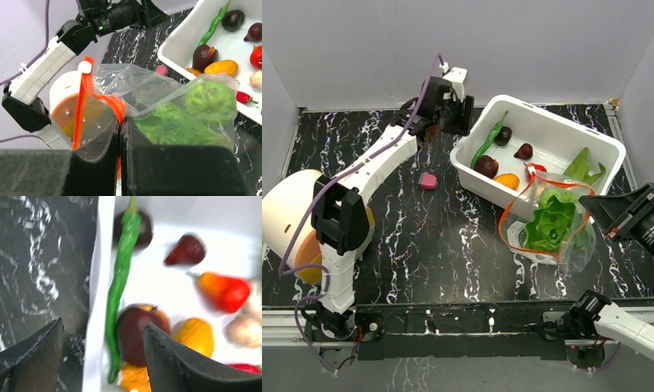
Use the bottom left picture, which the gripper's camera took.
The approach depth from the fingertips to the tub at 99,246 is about 10 centimeters.
